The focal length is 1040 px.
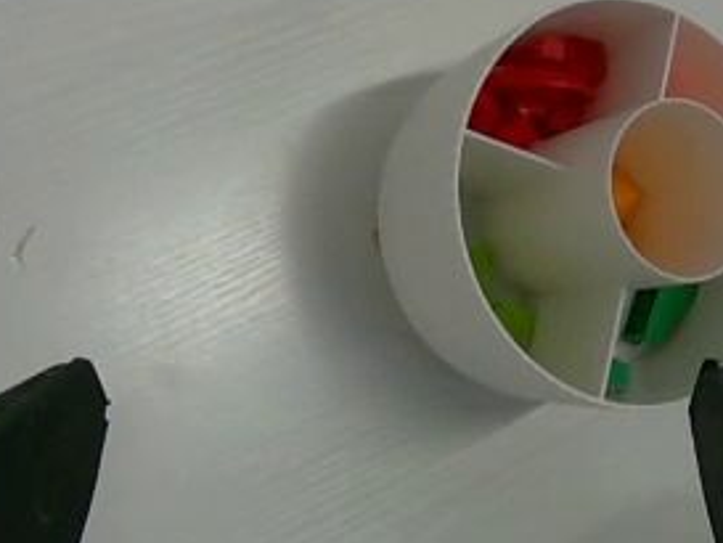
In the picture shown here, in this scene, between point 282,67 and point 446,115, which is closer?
point 446,115

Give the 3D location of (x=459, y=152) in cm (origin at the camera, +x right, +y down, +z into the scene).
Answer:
(3.3, -3.9, 34.0)

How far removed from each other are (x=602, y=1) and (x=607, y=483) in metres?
0.215

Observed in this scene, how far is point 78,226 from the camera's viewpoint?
1.263ft

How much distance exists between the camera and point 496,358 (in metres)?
0.360

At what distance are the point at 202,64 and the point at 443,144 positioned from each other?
111mm

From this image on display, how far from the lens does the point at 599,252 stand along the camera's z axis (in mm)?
349

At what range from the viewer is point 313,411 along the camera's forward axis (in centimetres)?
41.2

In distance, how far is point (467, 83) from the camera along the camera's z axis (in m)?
0.353

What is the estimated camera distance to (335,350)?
417mm

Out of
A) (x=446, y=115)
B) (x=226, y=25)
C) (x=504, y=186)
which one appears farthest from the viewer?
(x=226, y=25)

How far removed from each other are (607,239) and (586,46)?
106 mm

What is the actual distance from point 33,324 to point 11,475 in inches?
10.44

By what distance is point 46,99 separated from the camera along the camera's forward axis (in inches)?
15.13

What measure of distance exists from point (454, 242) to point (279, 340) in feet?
0.322

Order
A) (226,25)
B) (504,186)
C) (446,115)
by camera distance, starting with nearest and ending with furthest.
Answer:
(446,115), (504,186), (226,25)

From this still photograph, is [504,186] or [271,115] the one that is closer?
[504,186]

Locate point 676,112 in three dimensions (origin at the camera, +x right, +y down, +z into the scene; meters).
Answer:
(0.109, -0.055, 0.351)

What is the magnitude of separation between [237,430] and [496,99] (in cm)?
16.2

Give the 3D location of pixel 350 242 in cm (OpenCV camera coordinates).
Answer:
(-0.4, -1.2, 42.3)

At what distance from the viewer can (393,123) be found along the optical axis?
43.4 centimetres

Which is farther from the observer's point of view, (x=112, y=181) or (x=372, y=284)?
(x=372, y=284)

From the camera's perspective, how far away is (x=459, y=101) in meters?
0.351
